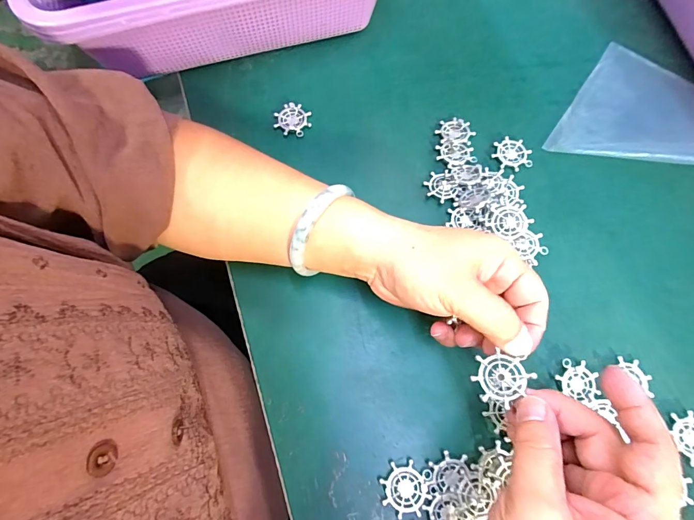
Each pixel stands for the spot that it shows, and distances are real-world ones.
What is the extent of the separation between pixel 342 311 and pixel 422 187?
0.415 feet

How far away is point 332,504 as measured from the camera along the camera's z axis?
243mm

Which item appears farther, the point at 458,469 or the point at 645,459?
the point at 458,469

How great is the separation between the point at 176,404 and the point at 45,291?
8.4 cm

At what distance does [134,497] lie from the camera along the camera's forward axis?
167mm

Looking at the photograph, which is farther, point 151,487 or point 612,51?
point 612,51

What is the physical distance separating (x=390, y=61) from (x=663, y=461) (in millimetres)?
361

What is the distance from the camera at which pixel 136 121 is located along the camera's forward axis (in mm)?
228

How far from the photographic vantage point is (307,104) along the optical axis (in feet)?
1.12

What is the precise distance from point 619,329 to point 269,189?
0.909 ft

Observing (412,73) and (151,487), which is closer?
(151,487)

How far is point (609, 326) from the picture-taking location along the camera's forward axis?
0.921ft

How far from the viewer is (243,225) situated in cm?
24.6

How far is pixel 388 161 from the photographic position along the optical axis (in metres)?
0.33

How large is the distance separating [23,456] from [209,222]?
151mm

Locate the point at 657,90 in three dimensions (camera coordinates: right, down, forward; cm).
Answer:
(28.7, -15.7, 34.3)

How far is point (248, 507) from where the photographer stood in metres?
0.26

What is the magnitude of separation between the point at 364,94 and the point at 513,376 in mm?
272

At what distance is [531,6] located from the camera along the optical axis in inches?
15.64

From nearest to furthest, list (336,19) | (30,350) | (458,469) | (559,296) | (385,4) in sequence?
(30,350), (458,469), (559,296), (336,19), (385,4)

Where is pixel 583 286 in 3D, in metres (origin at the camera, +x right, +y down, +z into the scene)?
(0.186, 0.021, 0.292)

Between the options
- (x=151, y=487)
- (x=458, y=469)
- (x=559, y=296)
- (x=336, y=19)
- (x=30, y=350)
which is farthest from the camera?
(x=336, y=19)

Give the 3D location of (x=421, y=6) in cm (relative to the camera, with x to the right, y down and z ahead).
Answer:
(7.7, -26.1, 38.3)
